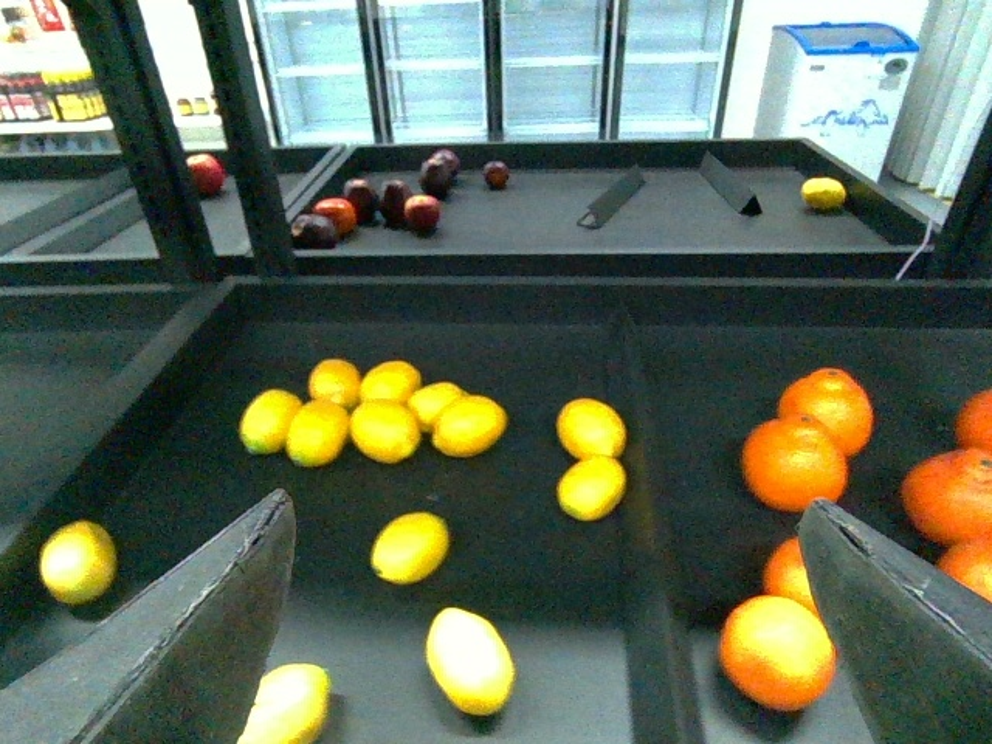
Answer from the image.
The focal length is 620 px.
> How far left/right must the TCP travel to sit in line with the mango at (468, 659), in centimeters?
left: 2.9 centimeters
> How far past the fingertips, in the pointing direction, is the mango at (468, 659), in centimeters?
21.3 centimeters
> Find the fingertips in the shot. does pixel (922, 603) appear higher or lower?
lower
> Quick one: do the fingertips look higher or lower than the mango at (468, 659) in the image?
higher
